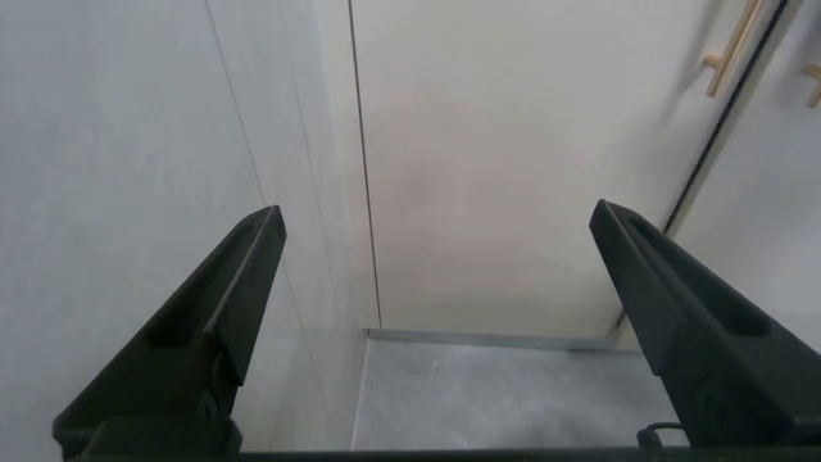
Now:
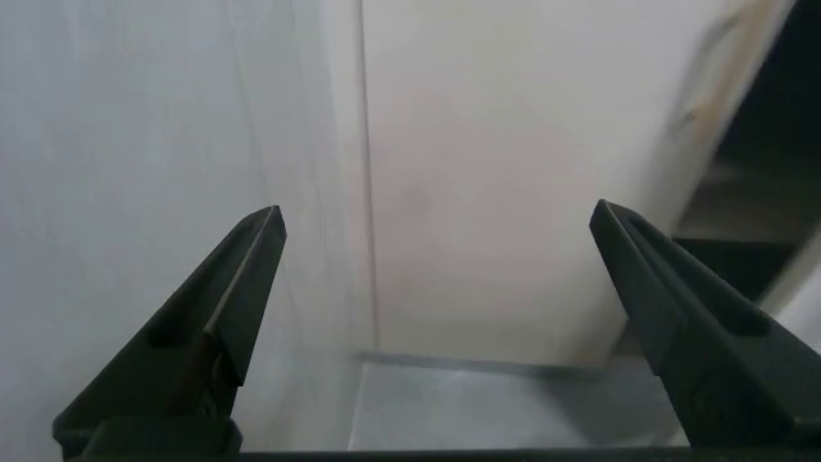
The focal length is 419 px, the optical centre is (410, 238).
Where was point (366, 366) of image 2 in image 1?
[370, 343]
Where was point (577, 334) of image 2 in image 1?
[584, 305]
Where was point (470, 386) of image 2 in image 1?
[476, 362]
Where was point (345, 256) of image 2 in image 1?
[344, 235]
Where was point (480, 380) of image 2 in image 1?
[486, 355]
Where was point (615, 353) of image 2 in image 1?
[622, 323]
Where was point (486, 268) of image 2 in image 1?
[489, 242]
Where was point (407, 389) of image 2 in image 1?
[413, 367]
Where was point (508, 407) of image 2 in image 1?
[515, 381]
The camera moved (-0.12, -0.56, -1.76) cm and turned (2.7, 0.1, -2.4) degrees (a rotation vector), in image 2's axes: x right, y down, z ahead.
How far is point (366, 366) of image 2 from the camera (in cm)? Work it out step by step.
Match in image 1: (370, 343)
Lens distortion: small
Corrected for the turn = (370, 343) rotated by (-2.7, -0.1, 2.4) degrees = (364, 362)
Parallax in y = 362 - 366 = -4 px, too small to triangulate
Depth ≈ 87.7 cm
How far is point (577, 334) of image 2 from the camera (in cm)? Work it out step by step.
Match in image 1: (584, 305)
Lens distortion: small
Corrected for the turn = (584, 305) rotated by (-2.7, -0.1, 2.4) degrees = (581, 333)
Parallax in x = 581 - 577 = 4 px, too small to triangulate
Depth ≈ 74.6 cm
